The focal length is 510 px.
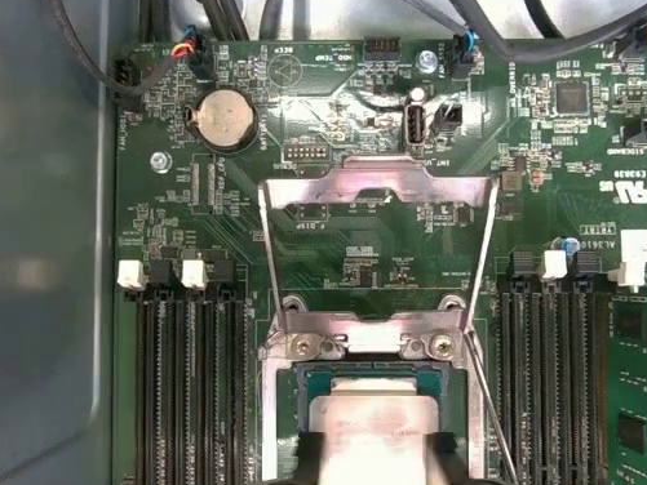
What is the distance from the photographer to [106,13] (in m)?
0.183

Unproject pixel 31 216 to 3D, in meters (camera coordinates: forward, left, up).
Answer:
(0.142, 0.079, 0.007)

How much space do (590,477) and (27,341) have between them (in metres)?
0.179

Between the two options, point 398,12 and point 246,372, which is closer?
point 246,372

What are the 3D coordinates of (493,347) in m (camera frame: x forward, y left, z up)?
(0.172, -0.058, -0.036)

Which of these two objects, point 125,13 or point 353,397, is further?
point 125,13

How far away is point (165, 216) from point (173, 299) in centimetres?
3.0

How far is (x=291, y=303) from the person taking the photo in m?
0.177

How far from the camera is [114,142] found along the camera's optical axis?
0.185 meters

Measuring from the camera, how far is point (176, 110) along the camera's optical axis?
0.186 m

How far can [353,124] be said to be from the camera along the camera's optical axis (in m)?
0.182

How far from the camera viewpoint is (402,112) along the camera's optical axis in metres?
0.181

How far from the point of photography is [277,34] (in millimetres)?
202

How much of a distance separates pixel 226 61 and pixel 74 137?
5.8cm

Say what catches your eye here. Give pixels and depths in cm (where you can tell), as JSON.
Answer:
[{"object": "thin wire lever", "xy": [497, 425]}, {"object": "cpu cover", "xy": [376, 194], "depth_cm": 17.8}]

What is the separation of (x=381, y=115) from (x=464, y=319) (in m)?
0.077

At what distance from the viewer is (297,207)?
7.09 inches
